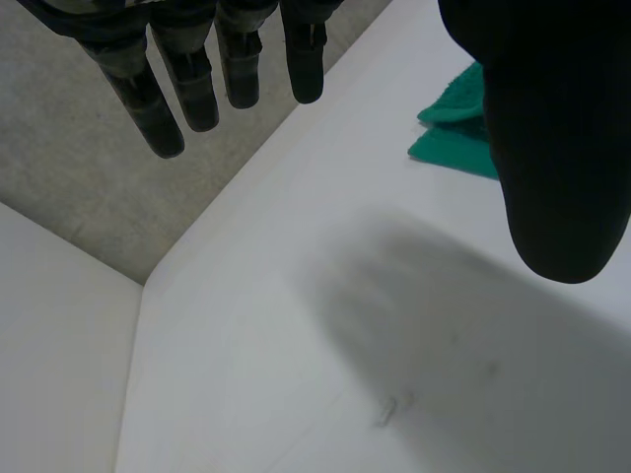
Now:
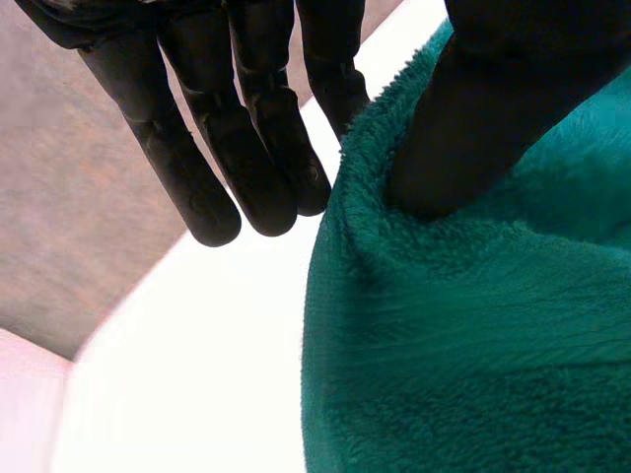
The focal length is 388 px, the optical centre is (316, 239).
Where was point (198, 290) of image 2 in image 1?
[248, 219]
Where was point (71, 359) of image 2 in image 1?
[143, 284]
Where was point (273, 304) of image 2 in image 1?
[310, 222]
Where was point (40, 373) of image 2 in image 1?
[119, 292]
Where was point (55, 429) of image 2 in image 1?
[134, 334]
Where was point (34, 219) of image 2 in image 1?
[108, 160]
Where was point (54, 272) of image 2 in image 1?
[127, 208]
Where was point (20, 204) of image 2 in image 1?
[97, 147]
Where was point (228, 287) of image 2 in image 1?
[273, 214]
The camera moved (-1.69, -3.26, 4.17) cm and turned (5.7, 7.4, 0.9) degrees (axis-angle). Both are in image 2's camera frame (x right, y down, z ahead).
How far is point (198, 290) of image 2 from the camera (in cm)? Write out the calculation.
In image 1: (248, 219)
Lens distortion: small
Corrected for the turn = (248, 219) rotated by (-5.7, -7.4, -0.9) degrees = (195, 259)
Disparity in y = 259 - 290 = -31 px
Pixels from centre = 259 - 239 = 20 px
Depth = (focal length * move down - pixels from centre * move ahead) / disparity = (388 * (-3.26) - 20 * 4.17) / (-31) = (-1264.88 - 83.4) / (-31) = -1348.28 / (-31) = 43.5 cm
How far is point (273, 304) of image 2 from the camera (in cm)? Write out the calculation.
In image 1: (310, 222)
Lens distortion: small
Corrected for the turn = (310, 222) rotated by (-5.7, -7.4, -0.9) degrees = (259, 261)
Disparity in y = 261 - 304 = -43 px
Pixels from centre = 261 - 239 = 22 px
Depth = (focal length * move down - pixels from centre * move ahead) / disparity = (388 * (-3.26) - 22 * 4.17) / (-43) = (-1264.88 - 91.74) / (-43) = -1356.62 / (-43) = 31.5 cm
